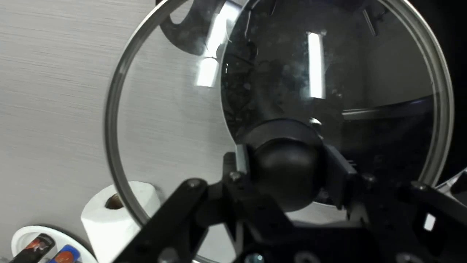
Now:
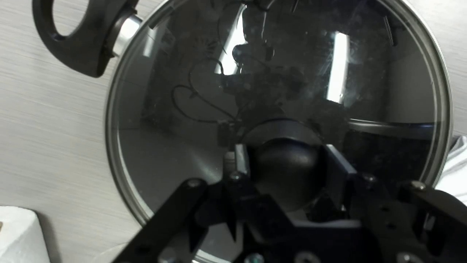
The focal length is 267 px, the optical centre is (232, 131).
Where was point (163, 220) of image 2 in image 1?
on the gripper
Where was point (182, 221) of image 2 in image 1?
on the gripper
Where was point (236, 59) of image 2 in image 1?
[323, 39]
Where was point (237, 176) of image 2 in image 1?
on the gripper
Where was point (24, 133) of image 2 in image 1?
[140, 122]
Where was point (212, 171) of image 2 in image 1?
hidden
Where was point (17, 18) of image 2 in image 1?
[129, 31]
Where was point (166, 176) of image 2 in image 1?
hidden
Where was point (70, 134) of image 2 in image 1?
[174, 120]
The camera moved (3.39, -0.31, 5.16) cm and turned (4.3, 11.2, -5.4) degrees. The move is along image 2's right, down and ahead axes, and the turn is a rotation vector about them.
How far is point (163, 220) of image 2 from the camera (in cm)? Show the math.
Same point in image 1: it moves with the camera, so can't triangulate
Depth ≈ 9.5 cm
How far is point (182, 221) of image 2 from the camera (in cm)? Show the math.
Same point in image 1: it moves with the camera, so can't triangulate
Depth ≈ 9.4 cm
